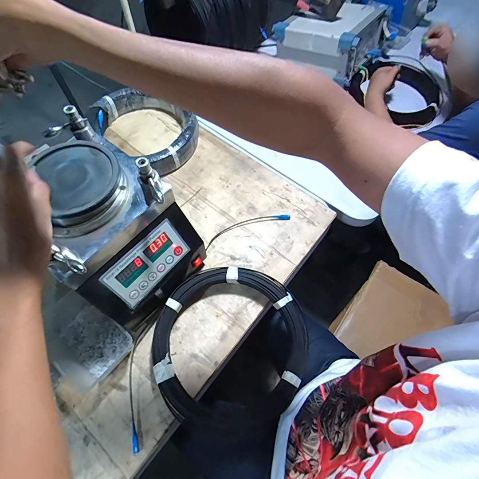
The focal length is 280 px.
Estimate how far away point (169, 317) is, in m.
0.537
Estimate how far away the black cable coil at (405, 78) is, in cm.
96.2
